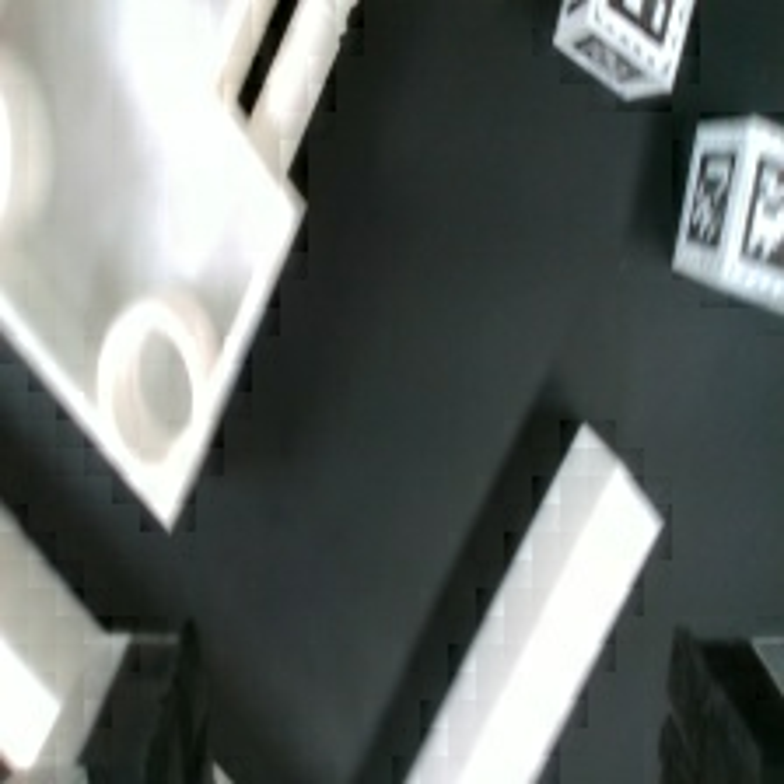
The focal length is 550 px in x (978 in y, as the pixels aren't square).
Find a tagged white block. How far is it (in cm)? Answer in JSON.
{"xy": [635, 47], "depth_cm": 17.3}
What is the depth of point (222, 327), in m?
0.200
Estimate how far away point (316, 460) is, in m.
0.211
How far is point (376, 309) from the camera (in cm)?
20.6
